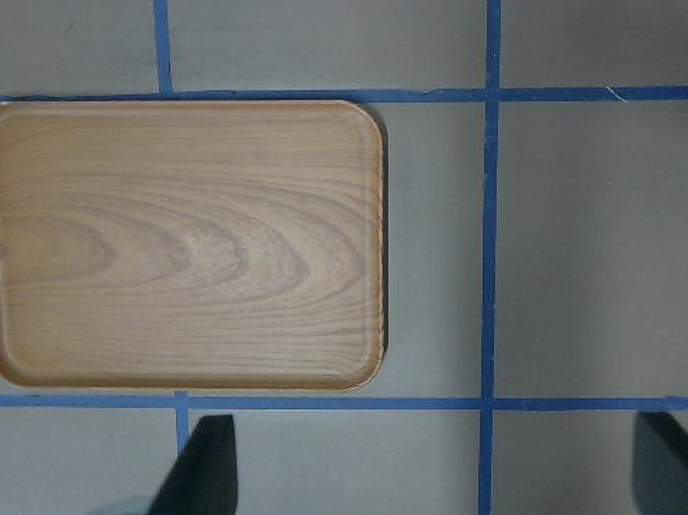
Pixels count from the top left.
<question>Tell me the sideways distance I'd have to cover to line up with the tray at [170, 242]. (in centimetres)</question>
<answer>17.6cm left</answer>
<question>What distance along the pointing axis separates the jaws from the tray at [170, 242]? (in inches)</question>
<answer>13.5in</answer>
